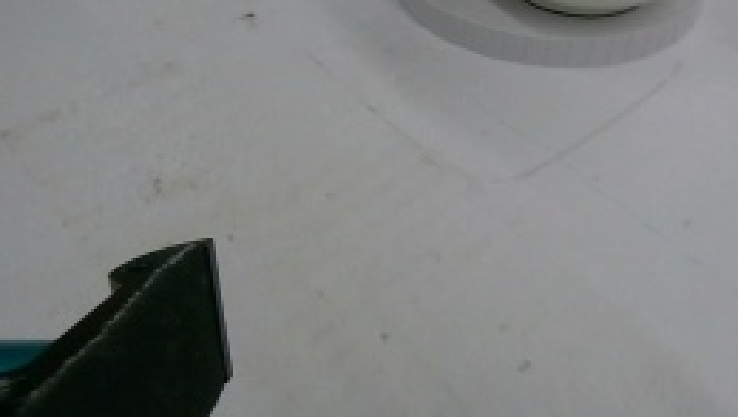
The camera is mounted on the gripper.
The surface at <520, 219> appears at a camera distance of 0.221m.
Seen from the camera, the surface at <29, 4> lies at a depth of 0.334m.
Measured from the camera, the surface at <217, 123> is 0.266m away.
Relative to the camera, the surface at <364, 356> sits at a depth of 0.189m.
